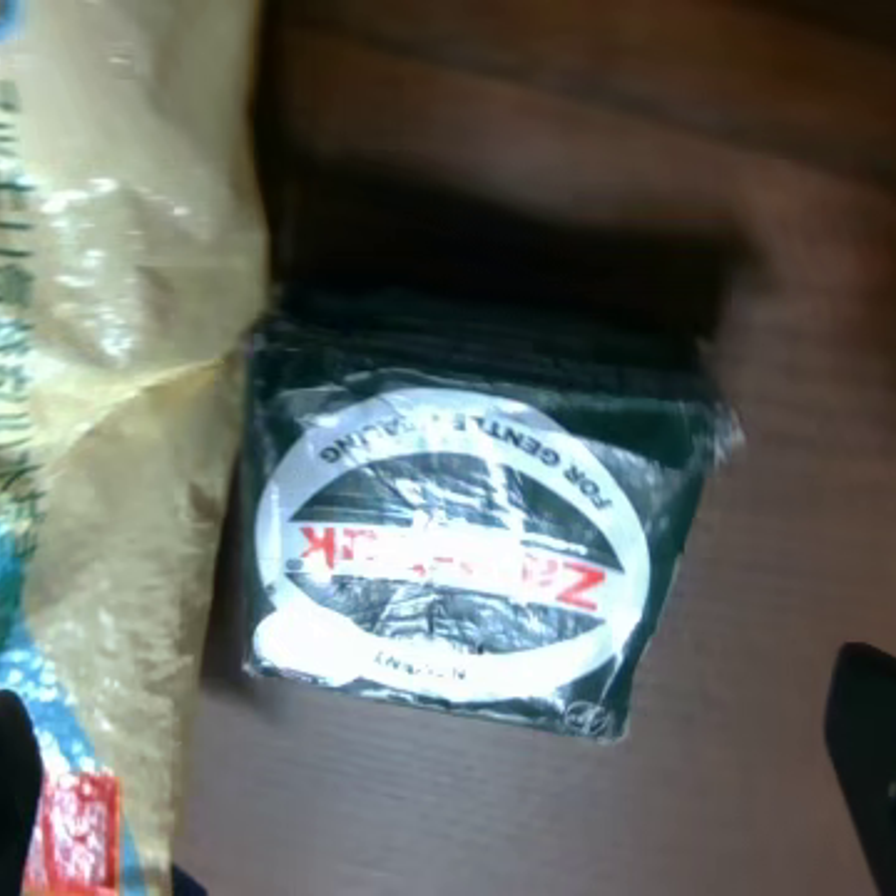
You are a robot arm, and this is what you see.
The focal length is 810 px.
please estimate depth for the green packet
around 10.4 cm

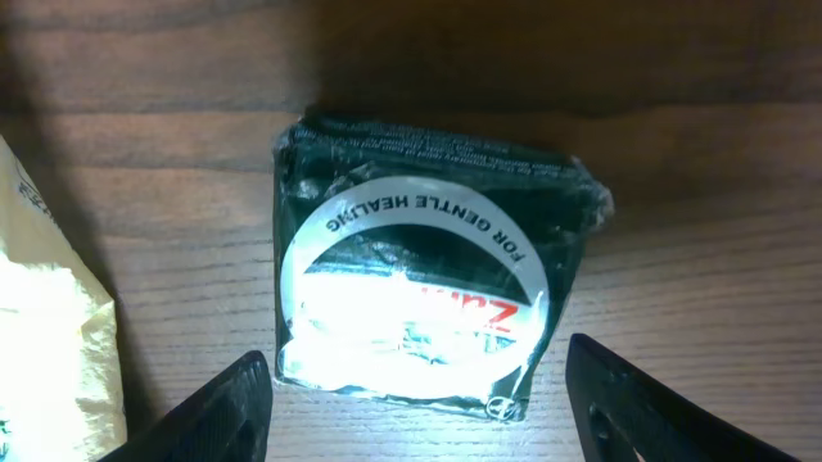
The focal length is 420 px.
please estimate depth for the small dark green packet
around 8.0 cm

